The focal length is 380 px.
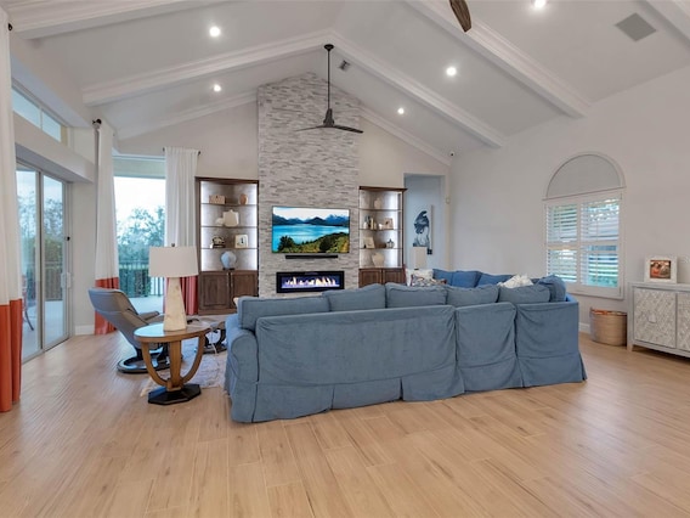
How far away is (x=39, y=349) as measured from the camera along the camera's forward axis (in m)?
4.70

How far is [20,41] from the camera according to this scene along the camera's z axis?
3567mm

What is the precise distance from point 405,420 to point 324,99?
22.6 ft

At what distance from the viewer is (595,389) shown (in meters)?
3.65

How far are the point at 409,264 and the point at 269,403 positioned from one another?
6.85m

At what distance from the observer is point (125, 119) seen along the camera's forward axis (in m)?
6.37

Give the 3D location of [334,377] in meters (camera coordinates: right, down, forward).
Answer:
(-0.09, 0.96, 3.09)

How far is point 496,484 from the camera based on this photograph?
217 centimetres

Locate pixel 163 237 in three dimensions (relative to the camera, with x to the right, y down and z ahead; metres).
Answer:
(-3.65, -0.43, 7.59)

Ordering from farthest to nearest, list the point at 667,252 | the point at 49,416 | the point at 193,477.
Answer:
1. the point at 667,252
2. the point at 49,416
3. the point at 193,477

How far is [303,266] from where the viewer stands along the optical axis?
785 centimetres

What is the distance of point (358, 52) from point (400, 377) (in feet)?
18.7

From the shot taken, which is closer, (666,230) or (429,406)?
(429,406)

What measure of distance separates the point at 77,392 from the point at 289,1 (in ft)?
17.2

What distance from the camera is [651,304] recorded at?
485 cm

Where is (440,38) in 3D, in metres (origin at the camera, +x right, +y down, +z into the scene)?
(1.39, -3.23, 5.64)

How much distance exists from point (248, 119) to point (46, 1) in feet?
14.5

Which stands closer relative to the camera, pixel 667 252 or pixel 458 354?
pixel 458 354

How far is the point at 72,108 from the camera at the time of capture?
15.4 feet

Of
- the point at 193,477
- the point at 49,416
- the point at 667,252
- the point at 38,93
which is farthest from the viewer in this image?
the point at 667,252

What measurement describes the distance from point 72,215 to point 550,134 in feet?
25.3

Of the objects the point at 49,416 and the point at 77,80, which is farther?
the point at 77,80

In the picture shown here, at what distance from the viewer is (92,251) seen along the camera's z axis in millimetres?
5646
